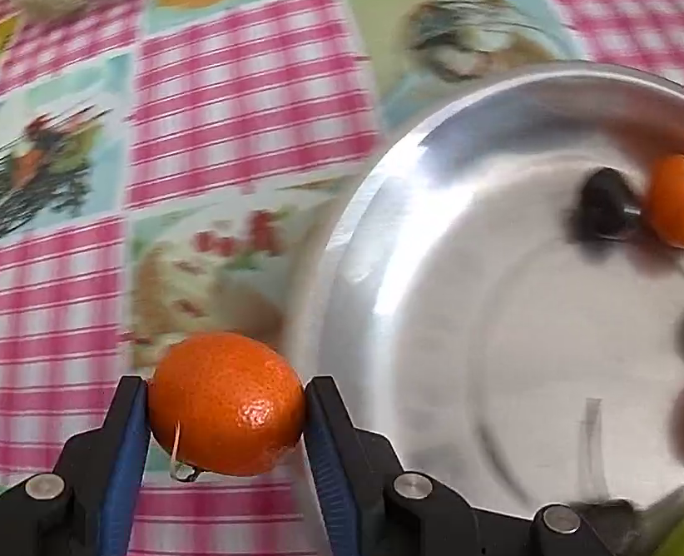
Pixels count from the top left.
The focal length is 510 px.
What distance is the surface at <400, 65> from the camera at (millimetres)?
Approximately 231 mm.
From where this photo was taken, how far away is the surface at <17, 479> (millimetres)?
It's 176 mm away.
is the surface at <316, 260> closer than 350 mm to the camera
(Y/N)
Y
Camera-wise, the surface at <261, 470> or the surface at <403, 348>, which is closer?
The surface at <261, 470>, by the look of it.
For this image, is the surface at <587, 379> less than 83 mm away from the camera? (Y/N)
N
